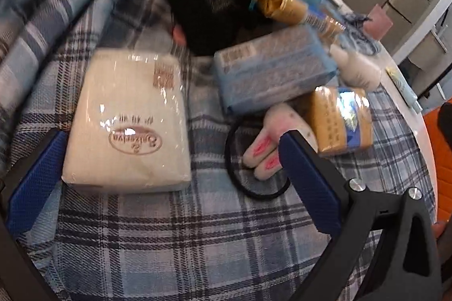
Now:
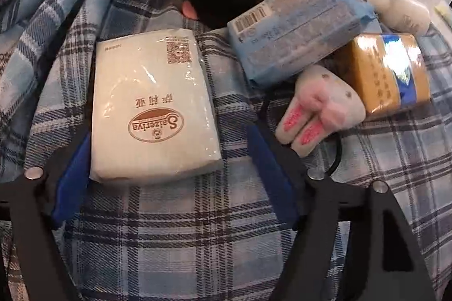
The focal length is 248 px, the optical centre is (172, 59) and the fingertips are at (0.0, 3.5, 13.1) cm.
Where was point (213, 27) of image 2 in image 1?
[200, 54]
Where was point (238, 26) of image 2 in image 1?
[224, 58]
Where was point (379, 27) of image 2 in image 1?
[337, 81]
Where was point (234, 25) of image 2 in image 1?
[221, 57]
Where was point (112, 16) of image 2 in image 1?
[108, 25]
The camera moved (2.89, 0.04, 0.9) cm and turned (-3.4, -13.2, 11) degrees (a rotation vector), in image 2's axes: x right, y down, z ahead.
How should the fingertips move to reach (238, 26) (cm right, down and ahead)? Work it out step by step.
Same point in image 1: (224, 58)
Lens distortion: small
With the camera's turn undone = (224, 58) rotated by (3.4, 13.2, -11) degrees = (285, 26)
Shift in x = 285 - 238 = 47 px
Pixels from centre = 285 - 172 = 113 px
Depth = (focal length * move right - pixels from centre * move ahead) / shift = (248 * 2.89 - 113 * 0.9) / 47 = (716.72 - 101.7) / 47 = 615.02 / 47 = 13.1 cm
Right of the camera = (x - centre x) * depth / focal length = (238 - 172) * 13.1 / 248 = 3.5 cm
Down from the camera = (y - centre y) * depth / focal length = (26 - 59) * 13.1 / 248 = -1.7 cm
From the fingertips = (right, down, depth) - fingertips = (3.5, -1.7, 13.1) - (0.0, 3.5, 13.1) = (3.5, -5.2, 0.0) cm
Would the fingertips close on that exact spot? no
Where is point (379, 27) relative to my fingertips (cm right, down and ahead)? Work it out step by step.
Same point in image 1: (337, 81)
Lens distortion: too large to triangulate
Depth by eye ≈ 14.4 cm
Right of the camera ≈ 16.5 cm
Down from the camera ≈ -2.5 cm
From the fingertips = (right, down, depth) - fingertips = (16.5, -2.5, 14.4) - (0.0, 3.5, 13.1) = (16.5, -6.0, 1.3) cm
Would the fingertips close on that exact spot? no
